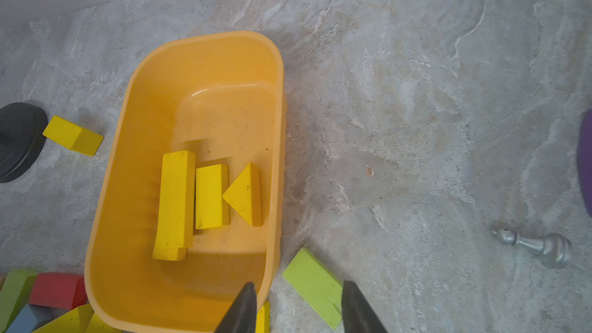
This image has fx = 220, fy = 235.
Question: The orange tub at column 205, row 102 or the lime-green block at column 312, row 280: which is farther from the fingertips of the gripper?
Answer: orange tub

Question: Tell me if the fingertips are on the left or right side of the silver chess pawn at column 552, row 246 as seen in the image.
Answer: left

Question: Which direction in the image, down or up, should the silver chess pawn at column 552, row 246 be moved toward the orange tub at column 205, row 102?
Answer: up

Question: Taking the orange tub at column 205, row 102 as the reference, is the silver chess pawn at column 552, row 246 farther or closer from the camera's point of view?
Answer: closer

